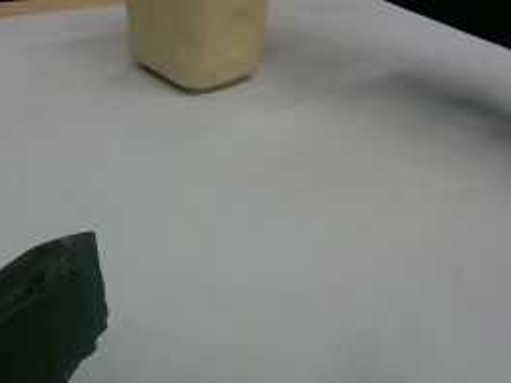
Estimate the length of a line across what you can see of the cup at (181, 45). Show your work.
Physical span ≈ 9.7 cm
Edge pixels: (131, 45), (262, 45)
Apparent span = 262 - 131 = 131 px
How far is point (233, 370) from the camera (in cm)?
15.6
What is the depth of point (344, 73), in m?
0.385
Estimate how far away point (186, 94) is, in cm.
30.5
